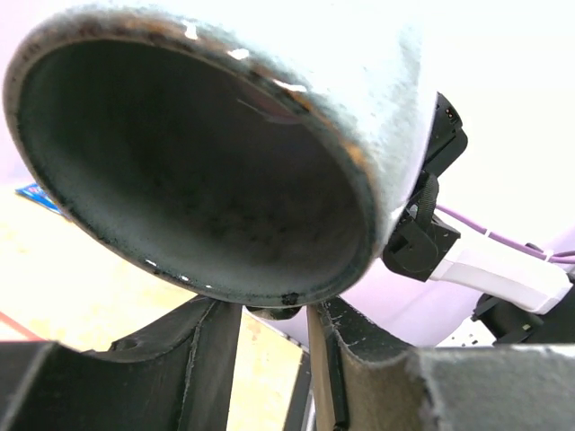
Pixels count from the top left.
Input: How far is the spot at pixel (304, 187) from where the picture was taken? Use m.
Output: Roughly 0.120 m.
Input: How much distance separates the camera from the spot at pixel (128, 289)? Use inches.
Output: Roughly 25.6 in.
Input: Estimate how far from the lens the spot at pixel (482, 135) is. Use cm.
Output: Roughly 62.1 cm.
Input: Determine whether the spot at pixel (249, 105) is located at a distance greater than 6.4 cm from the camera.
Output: Yep.
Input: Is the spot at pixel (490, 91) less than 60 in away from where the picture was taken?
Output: Yep.
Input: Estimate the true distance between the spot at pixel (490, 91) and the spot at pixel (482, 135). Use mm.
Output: Roughly 74 mm.
